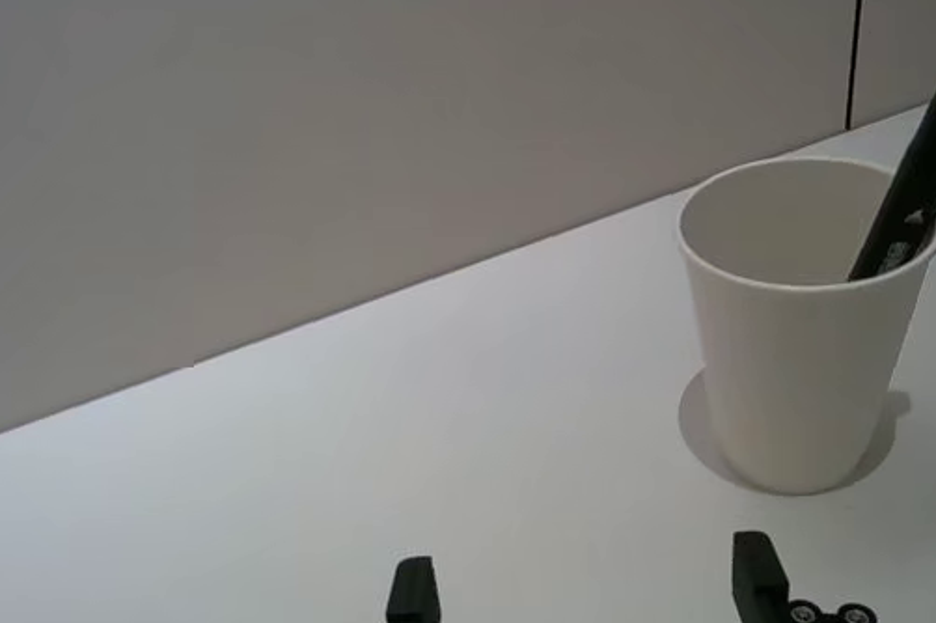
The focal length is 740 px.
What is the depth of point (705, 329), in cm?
26.8
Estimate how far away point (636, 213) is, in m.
0.483
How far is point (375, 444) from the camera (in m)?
0.354
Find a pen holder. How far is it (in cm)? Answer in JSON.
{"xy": [802, 342], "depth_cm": 23.8}
